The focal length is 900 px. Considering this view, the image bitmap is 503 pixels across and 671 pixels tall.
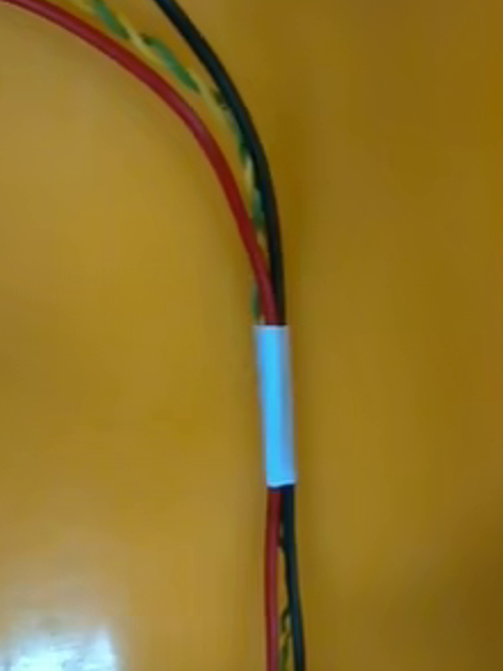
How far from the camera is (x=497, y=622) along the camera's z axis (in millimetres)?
141

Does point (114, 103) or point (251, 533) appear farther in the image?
point (251, 533)

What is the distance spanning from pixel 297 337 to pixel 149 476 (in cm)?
3.1

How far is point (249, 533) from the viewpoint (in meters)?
0.137

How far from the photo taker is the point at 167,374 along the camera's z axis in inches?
5.04

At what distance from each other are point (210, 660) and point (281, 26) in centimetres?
9.8

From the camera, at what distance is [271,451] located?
0.417ft

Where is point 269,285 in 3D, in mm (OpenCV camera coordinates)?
(3, -6, 120)

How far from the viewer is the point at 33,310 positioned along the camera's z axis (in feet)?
0.412

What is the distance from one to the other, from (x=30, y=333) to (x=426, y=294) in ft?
0.180

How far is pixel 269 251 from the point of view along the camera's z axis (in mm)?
120

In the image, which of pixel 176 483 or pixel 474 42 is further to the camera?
pixel 176 483

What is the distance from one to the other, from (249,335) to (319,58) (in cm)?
3.7

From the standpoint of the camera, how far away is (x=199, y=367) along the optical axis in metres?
0.127

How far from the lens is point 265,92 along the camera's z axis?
0.114 meters

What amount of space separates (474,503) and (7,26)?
0.300ft

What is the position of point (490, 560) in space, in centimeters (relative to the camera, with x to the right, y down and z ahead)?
(3.7, 3.5, 13.7)

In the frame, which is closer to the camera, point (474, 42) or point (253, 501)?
point (474, 42)

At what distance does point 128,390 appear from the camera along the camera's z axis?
12.9 cm

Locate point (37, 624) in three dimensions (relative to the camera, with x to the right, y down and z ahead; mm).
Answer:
(-35, 47, 144)
